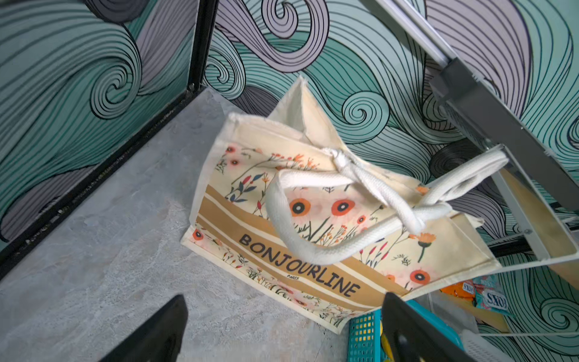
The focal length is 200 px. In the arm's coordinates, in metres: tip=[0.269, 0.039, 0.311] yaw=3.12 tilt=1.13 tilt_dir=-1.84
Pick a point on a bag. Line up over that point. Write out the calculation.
Bag: pixel (276, 159)
Spot straight below the gripper: (192, 328)
Gap right in the image ≈ 0.011 m
Gap up in the image ≈ 0.115 m
Image right, in the arm's axes = (cos(yaw), sin(yaw)) = (cos(3.12), sin(3.12)) = (-1.000, 0.022)
Image up, in the arm's axes = (-sin(yaw), cos(yaw)) = (-0.022, -1.000)
Move = gap right · image right + gap up · image up = 0.011 · (-1.000, 0.022) + 0.115 · (-0.022, -1.000) = (-0.014, -0.115) m
Target = tip + move = (0.269, 0.039) + (-0.014, -0.115) = (0.255, -0.076) m
Distance to move = √((-0.014)² + (-0.115)²) = 0.116 m
Lined up to begin with (within 0.02 m)? 0.116 ≥ 0.02, so no
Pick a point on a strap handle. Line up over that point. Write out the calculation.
Strap handle: pixel (455, 184)
Spot straight below the gripper: (192, 328)
Gap right in the image ≈ 0.217 m
Gap up in the image ≈ 0.124 m
Image right, in the arm's axes = (cos(yaw), sin(yaw)) = (cos(3.12), sin(3.12)) = (-1.000, 0.022)
Image up, in the arm's axes = (-sin(yaw), cos(yaw)) = (-0.022, -1.000)
Move = gap right · image right + gap up · image up = 0.217 · (-1.000, 0.022) + 0.124 · (-0.022, -1.000) = (-0.220, -0.119) m
Target = tip + move = (0.269, 0.039) + (-0.220, -0.119) = (0.049, -0.080) m
Distance to move = √((-0.220)² + (-0.119)²) = 0.250 m
Lined up to begin with (within 0.02 m)? 0.250 ≥ 0.02, so no
